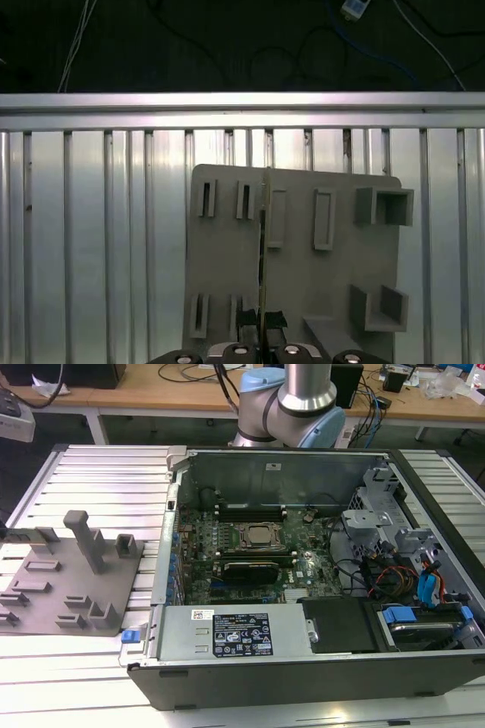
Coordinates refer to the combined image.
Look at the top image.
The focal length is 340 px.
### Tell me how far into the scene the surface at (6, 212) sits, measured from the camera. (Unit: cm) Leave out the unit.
32.8

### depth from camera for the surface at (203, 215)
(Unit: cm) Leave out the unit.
32.4

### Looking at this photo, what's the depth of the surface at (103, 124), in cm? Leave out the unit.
33.8

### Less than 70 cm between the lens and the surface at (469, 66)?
nope

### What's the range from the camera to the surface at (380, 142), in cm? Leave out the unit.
35.0

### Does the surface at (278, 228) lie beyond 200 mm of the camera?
yep

